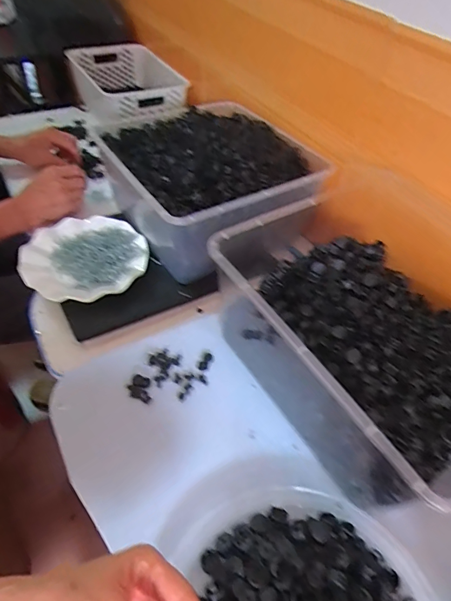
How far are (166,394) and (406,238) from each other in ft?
1.328

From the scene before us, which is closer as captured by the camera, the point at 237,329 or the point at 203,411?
the point at 203,411

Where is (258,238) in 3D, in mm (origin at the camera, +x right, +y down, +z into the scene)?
(49, -91, 605)

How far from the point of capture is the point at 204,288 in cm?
63.2

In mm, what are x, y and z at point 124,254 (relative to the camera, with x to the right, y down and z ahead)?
(-155, -70, 628)

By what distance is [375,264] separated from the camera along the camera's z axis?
1.754 ft

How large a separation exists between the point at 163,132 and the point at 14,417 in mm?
928

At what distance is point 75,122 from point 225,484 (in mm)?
935

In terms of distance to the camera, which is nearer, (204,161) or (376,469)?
(376,469)

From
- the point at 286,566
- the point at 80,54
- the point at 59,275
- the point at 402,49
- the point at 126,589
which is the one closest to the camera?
the point at 126,589

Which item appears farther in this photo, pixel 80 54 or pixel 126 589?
pixel 80 54

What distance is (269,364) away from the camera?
47.0 cm

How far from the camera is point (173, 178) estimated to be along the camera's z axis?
62.1cm

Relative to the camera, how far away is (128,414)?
16.94 inches

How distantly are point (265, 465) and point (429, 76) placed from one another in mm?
470

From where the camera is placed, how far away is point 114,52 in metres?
1.109

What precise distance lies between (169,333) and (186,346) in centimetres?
3.1

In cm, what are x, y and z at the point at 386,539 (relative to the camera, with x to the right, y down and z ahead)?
(14.8, 21.9, 37.5)

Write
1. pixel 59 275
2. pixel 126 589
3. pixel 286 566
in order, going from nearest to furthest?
pixel 126 589 → pixel 286 566 → pixel 59 275

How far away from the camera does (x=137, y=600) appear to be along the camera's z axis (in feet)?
0.901

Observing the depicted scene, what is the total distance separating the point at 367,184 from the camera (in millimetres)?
608

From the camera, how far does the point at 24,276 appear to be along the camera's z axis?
58.5cm

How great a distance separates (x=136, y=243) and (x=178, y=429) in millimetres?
330
